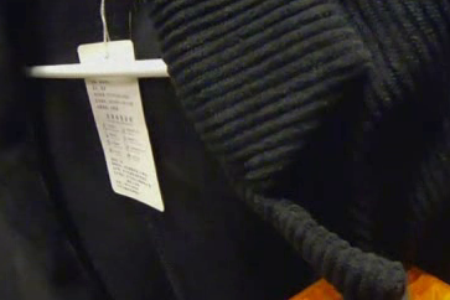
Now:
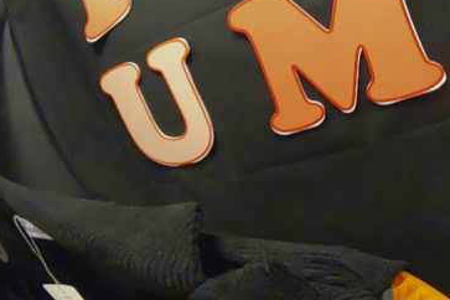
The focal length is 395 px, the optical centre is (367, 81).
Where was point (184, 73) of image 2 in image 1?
out of view
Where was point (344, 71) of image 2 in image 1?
hidden
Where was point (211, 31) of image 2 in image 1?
out of view
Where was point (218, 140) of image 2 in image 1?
hidden
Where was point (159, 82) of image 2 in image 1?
hidden
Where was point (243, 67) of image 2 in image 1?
hidden
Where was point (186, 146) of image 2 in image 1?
hidden
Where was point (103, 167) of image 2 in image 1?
hidden
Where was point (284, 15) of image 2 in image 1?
out of view
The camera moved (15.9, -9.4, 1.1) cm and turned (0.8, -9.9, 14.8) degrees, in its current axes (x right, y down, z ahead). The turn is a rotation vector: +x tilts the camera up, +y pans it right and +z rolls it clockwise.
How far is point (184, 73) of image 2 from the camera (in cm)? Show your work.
Same point in image 1: out of view, so can't triangulate
Depth ≈ 83.8 cm
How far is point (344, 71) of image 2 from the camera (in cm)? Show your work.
Same point in image 1: hidden, so can't triangulate
Depth ≈ 78.9 cm
